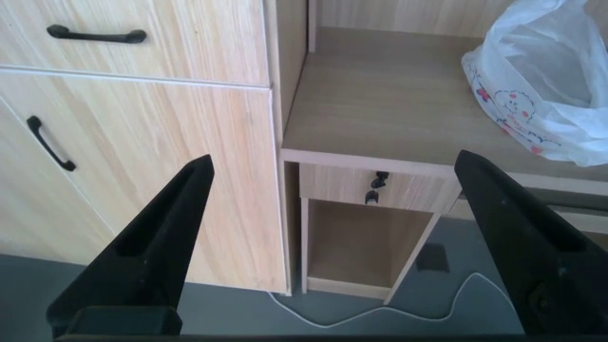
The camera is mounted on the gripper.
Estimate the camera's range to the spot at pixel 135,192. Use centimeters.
Around 68.4 centimeters.
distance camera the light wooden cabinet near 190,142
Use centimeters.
Its depth is about 54.1 centimeters.
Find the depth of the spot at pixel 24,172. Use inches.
Looks like 27.6 inches.
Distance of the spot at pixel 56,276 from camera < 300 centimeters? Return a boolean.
True
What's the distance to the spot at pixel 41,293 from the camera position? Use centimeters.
Around 117.2 centimeters.
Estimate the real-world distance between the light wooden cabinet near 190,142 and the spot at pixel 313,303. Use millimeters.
That's roughly 742 millimeters.
